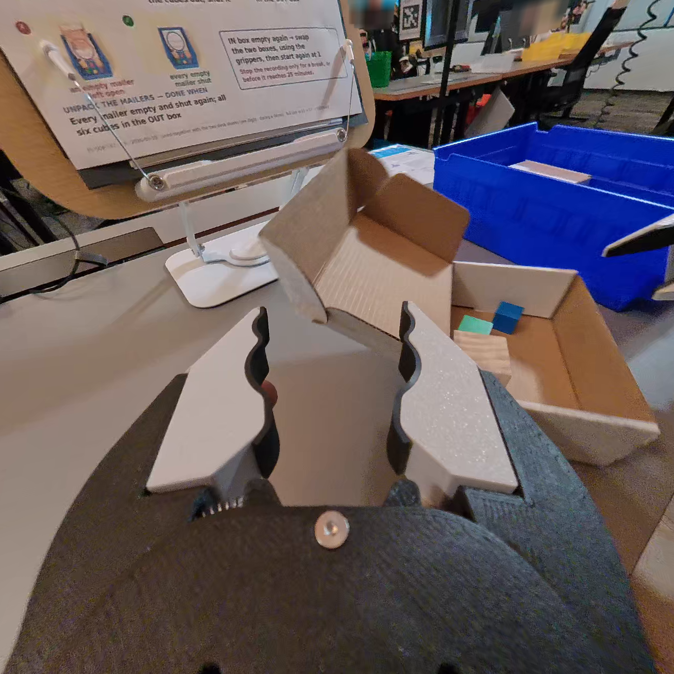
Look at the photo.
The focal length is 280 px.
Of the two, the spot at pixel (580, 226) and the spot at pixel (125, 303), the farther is the spot at pixel (125, 303).
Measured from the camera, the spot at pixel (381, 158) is 28.3 in away.
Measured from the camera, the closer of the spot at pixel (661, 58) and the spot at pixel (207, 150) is the spot at pixel (207, 150).
